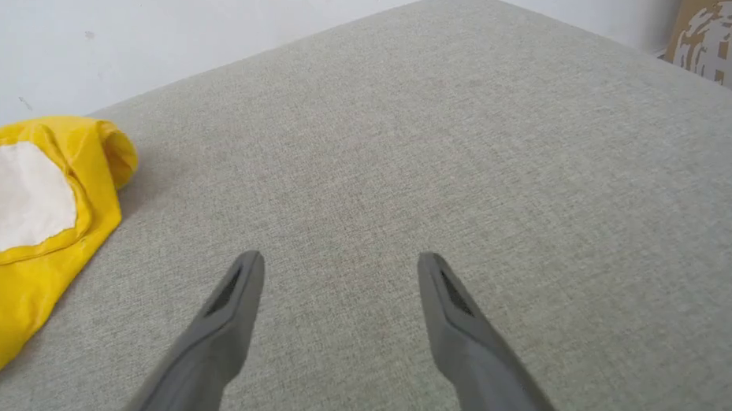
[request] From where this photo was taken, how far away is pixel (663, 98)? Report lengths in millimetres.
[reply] 223 mm.
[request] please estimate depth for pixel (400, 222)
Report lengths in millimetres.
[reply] 176 mm.
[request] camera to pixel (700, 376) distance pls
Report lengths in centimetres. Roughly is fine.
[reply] 12 cm.
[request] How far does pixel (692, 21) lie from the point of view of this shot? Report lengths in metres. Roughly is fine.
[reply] 0.65 m.
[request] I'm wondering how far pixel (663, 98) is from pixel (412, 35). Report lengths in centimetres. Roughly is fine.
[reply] 19 cm.
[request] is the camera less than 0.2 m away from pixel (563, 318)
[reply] Yep.
